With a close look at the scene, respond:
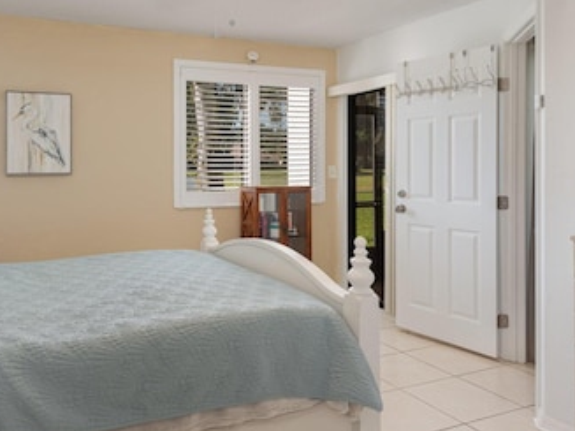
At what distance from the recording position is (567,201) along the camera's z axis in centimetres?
272

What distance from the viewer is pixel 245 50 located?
14.8 feet

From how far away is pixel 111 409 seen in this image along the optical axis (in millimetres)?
1603

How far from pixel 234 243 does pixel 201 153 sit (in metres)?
1.63

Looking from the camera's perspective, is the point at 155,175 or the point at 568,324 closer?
the point at 568,324

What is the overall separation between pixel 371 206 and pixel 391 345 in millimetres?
1472

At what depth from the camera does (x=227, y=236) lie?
457 cm

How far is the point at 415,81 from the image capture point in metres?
4.01

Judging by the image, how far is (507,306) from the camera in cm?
375

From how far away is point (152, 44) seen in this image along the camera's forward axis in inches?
158

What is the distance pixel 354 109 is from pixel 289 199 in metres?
1.14

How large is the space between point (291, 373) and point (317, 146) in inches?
129

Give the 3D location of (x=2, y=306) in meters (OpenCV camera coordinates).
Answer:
(-1.15, 0.37, 1.90)

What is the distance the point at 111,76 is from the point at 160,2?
32.8 inches

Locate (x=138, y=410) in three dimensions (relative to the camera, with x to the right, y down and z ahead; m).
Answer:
(-0.50, 0.64, 1.65)

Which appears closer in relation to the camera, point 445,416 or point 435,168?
point 445,416

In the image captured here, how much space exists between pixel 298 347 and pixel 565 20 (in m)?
2.03

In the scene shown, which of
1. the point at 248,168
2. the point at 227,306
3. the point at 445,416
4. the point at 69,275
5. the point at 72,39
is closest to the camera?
the point at 227,306

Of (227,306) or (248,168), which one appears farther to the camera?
(248,168)

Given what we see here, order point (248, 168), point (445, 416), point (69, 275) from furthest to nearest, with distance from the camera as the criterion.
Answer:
point (248, 168)
point (445, 416)
point (69, 275)

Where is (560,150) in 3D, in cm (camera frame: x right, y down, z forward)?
(129, -33, 272)

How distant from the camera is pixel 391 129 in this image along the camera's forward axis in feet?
15.0

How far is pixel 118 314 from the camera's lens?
187cm
